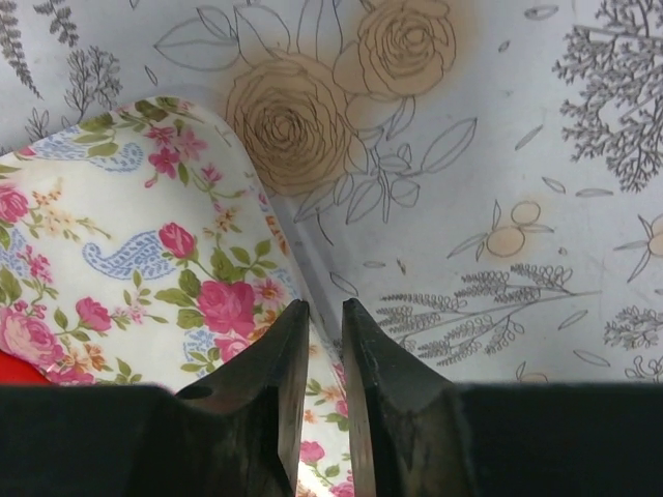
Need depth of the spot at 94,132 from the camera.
~14.3 cm
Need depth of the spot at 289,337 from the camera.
~10.7 cm
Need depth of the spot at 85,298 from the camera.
~17.4 cm
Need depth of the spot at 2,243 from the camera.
~16.7 cm
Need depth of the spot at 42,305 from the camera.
~17.8 cm
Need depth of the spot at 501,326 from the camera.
~15.7 cm
